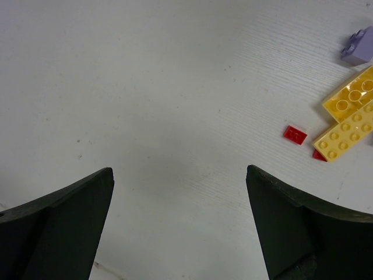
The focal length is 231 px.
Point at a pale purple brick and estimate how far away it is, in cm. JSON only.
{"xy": [358, 46], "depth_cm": 23.9}
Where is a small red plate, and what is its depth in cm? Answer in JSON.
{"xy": [295, 135], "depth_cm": 29.2}
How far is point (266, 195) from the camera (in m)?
0.111
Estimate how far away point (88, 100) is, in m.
0.367
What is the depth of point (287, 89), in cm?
29.2
